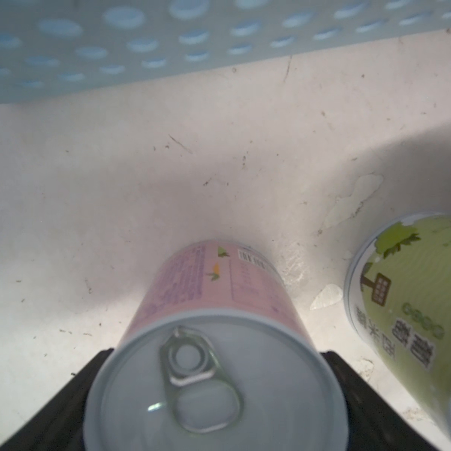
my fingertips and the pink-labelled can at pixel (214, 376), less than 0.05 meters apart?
Yes.
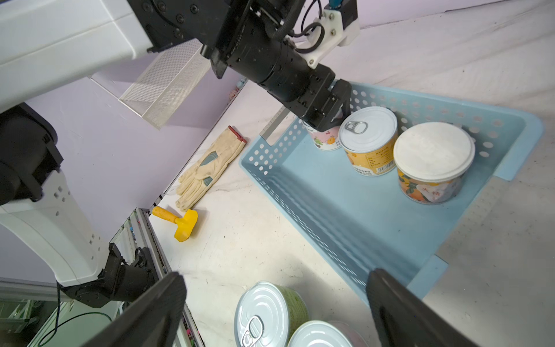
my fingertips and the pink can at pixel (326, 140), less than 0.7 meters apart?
Yes.
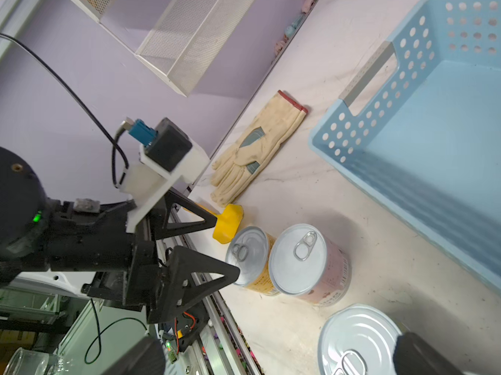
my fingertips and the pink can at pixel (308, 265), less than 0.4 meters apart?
Yes.
